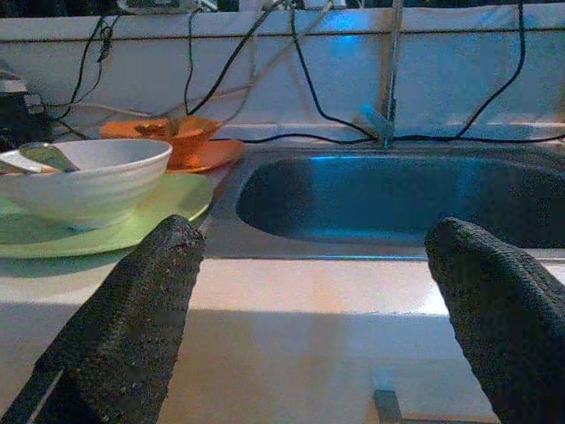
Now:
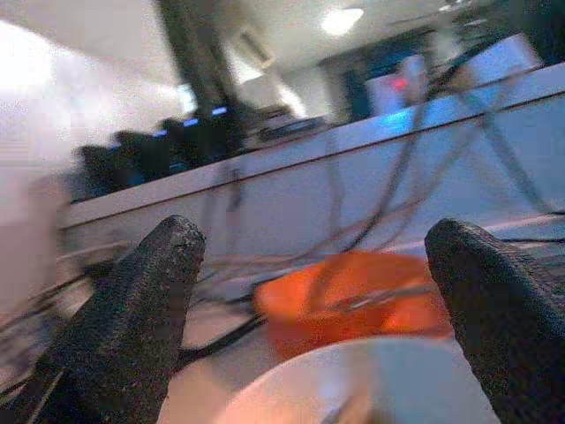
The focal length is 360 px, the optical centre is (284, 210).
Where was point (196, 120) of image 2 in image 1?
out of view
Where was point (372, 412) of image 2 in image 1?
hidden
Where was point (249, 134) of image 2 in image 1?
[130, 0]
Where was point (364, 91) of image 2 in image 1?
out of view
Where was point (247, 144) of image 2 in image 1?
[121, 6]
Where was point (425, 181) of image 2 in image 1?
[256, 75]
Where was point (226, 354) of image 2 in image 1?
hidden
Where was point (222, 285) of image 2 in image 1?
[91, 126]
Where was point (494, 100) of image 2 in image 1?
[310, 25]
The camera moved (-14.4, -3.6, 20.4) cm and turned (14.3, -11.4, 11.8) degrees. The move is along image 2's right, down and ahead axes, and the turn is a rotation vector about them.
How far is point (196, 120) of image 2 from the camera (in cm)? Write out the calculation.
In image 1: out of view, so can't triangulate
Depth ≈ 61.9 cm
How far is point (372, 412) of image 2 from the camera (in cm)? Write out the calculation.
In image 1: hidden, so can't triangulate
Depth ≈ 21.9 cm
